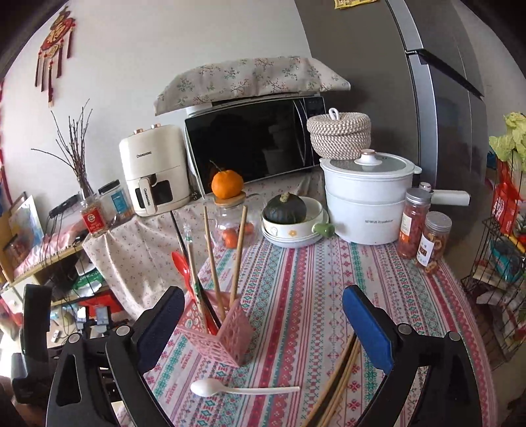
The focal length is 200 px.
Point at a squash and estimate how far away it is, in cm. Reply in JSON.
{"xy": [285, 208], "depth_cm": 46.1}
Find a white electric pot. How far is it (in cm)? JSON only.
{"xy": [366, 189], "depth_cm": 35.2}
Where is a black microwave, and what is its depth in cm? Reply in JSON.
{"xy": [260, 137], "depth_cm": 56.1}
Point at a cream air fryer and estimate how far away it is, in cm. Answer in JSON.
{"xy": [152, 154], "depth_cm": 53.1}
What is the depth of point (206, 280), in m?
0.435
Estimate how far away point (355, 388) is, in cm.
18.7
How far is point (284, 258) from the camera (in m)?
0.460
